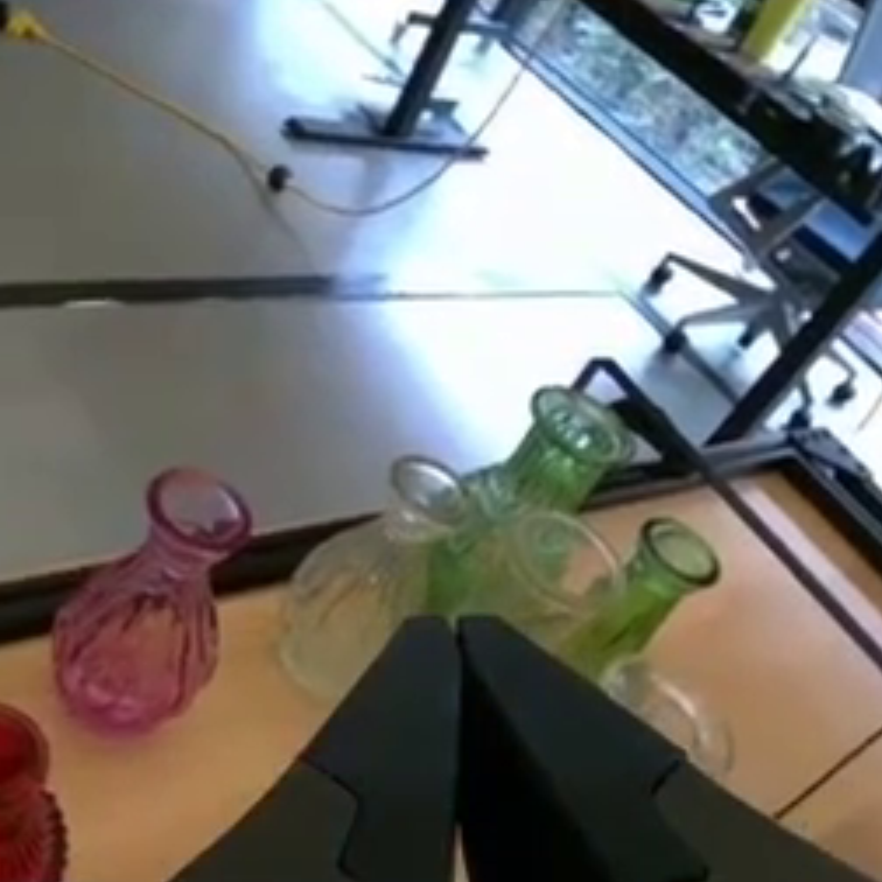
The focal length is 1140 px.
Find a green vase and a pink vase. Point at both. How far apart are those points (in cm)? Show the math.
Green vase: at (575, 446), depth ≈ 47.4 cm
Pink vase: at (138, 621), depth ≈ 39.7 cm
Offset in the image plane ≈ 18.0 cm
Depth offset = 47.4 - 39.7 = 7.7 cm
Total distance = sqrt(offset in the image plane^2 + depth offset^2) = sqrt(18.0^2 + 7.7^2) = 19.6 cm
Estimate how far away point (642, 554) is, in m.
0.451
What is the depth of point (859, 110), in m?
2.279
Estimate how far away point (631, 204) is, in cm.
343.1
